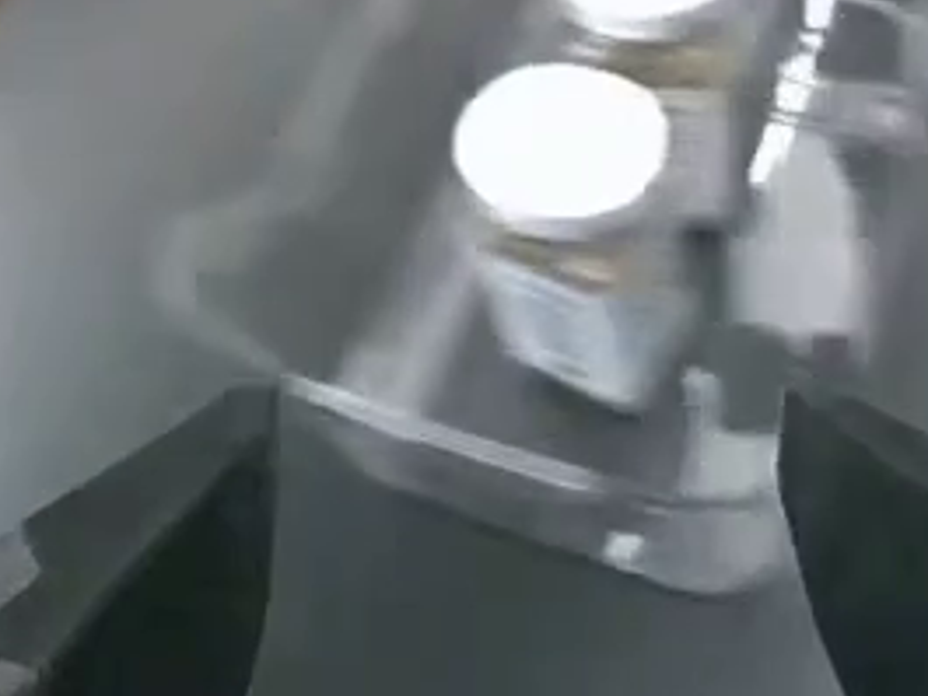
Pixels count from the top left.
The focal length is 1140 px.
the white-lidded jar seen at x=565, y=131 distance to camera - 27.7 centimeters.
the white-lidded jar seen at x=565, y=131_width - 5.2 centimeters.
